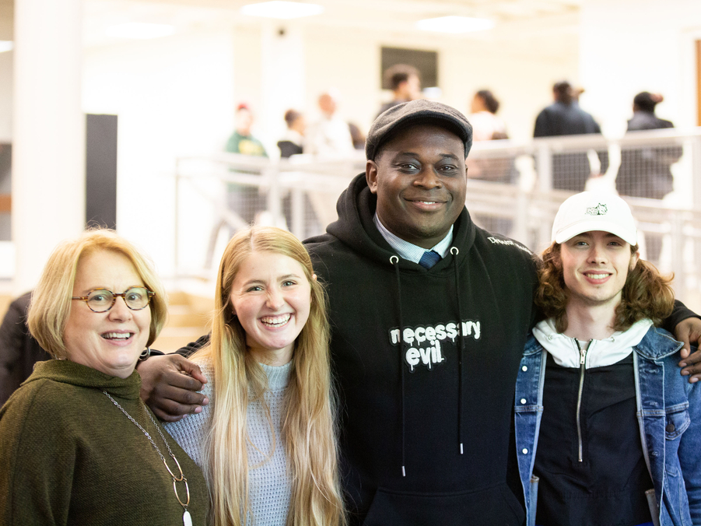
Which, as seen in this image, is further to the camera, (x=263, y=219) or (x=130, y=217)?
(x=130, y=217)

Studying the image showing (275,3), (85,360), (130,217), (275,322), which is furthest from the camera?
(130,217)

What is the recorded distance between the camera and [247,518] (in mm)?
2092

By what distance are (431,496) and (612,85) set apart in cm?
899

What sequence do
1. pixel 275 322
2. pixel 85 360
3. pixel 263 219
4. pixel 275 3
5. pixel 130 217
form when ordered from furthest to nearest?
pixel 130 217
pixel 275 3
pixel 263 219
pixel 275 322
pixel 85 360

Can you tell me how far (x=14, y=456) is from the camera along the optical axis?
5.34 ft

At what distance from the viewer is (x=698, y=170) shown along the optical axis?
5693mm

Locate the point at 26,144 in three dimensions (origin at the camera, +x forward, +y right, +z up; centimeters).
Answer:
(510, -189, 69)

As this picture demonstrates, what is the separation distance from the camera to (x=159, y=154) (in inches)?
552

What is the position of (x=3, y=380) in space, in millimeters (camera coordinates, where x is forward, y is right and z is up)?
(3403, -1352, -459)

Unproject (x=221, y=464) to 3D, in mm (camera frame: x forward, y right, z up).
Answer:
(2072, -305, -477)

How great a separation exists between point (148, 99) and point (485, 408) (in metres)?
12.6

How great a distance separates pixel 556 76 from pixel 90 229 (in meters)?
15.6

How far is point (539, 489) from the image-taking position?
2.34 meters

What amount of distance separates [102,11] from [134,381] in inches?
443

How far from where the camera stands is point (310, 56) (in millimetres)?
13414

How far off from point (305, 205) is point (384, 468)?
5.04 meters

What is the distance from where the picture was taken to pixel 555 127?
6878mm

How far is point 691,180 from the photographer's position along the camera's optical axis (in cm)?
571

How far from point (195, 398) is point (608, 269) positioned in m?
1.11

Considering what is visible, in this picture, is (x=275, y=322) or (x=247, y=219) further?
(x=247, y=219)

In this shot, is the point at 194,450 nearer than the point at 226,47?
Yes

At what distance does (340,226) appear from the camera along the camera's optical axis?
244 centimetres
